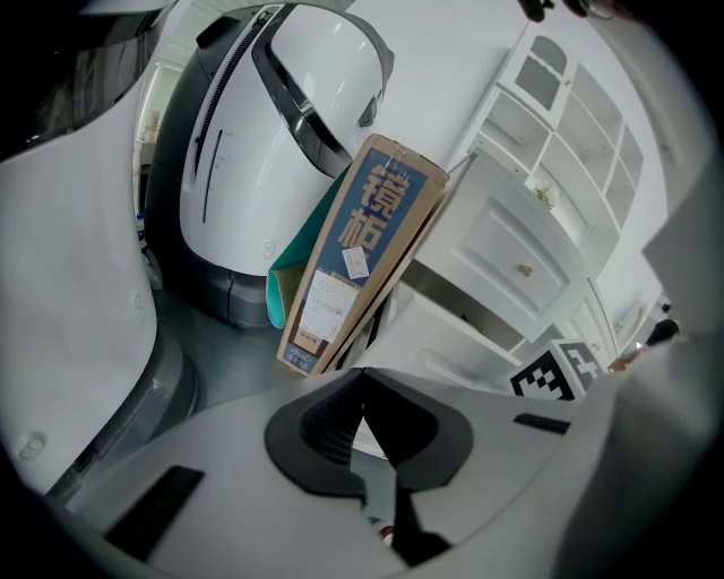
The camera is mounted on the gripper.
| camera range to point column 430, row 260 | 11.9in |
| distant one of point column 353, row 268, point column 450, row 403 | point column 353, row 268 |
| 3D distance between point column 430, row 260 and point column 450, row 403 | 10.8in |
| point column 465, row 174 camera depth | 9.1in |
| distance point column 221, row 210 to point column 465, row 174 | 21.0in |
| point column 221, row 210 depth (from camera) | 13.2in |
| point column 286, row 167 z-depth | 12.9in |
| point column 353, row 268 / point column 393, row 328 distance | 6.7in |
